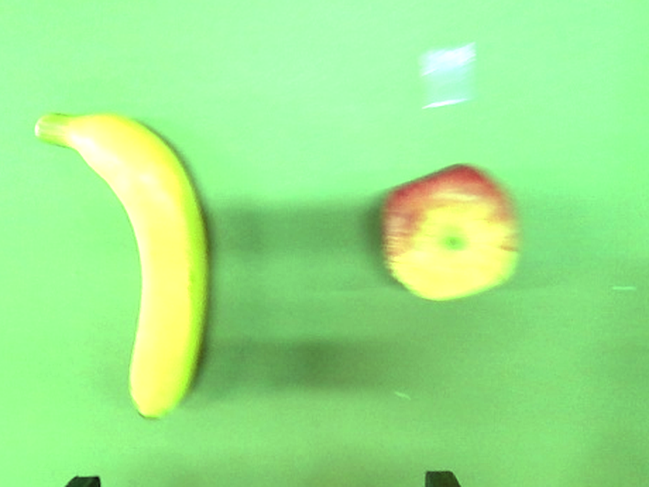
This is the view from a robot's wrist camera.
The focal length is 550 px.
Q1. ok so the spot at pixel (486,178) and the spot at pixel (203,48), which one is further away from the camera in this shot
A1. I think the spot at pixel (203,48).

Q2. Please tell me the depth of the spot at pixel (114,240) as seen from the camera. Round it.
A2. Somewhere near 34 cm.

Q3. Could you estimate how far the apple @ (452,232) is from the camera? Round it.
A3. I'd say 26 cm.

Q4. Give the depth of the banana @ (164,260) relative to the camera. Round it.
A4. It's roughly 30 cm from the lens.

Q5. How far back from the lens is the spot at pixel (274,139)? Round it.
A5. 32 cm or so.

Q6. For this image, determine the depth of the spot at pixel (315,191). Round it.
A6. The depth is 32 cm.

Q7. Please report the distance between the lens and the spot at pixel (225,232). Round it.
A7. Maybe 33 cm.

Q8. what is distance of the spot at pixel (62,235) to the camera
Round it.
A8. It's about 34 cm away.

